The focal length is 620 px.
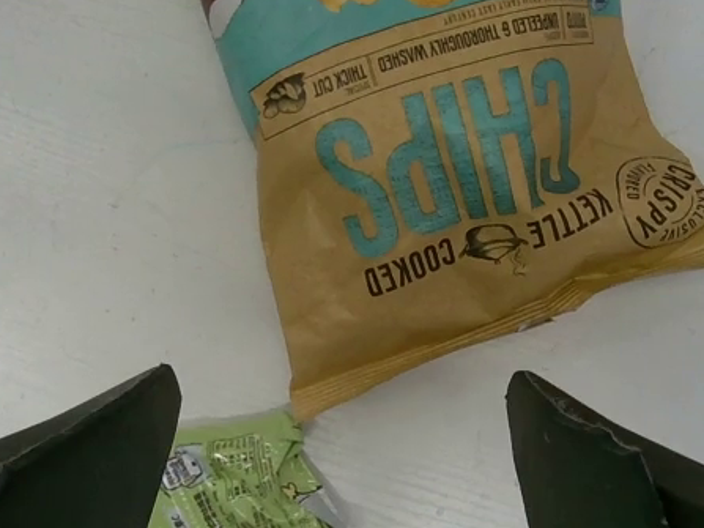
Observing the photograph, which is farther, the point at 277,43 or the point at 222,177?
the point at 222,177

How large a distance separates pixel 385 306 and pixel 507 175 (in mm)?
70

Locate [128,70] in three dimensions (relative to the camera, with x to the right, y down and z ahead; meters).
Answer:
(-0.112, -0.097, 0.321)

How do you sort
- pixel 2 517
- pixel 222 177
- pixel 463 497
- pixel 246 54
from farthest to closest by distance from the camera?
pixel 222 177 > pixel 463 497 > pixel 246 54 > pixel 2 517

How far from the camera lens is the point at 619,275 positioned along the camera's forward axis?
25.0 centimetres

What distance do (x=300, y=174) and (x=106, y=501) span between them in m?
0.17

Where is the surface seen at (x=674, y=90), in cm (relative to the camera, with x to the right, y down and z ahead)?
(15.8, -8.4, 30.3)

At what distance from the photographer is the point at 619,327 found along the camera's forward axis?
0.965 feet

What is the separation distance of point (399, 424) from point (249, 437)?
0.239 feet

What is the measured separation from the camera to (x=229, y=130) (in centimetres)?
31.5

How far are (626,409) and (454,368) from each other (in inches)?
3.37

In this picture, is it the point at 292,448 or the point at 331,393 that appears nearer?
the point at 331,393

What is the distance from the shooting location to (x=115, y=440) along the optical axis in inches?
4.44

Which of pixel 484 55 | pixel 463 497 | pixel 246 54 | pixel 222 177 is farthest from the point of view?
pixel 222 177

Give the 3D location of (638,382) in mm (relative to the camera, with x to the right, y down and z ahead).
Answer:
(139, 57, 291)

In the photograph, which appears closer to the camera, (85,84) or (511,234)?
(511,234)

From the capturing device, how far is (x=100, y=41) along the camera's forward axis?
12.72 inches

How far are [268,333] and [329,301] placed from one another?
0.06 metres

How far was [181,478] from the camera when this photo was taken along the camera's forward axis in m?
0.30

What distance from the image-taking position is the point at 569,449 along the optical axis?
10.3cm

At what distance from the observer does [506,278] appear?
0.812 feet

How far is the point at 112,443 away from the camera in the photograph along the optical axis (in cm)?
11.1

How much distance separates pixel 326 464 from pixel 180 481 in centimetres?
7.2
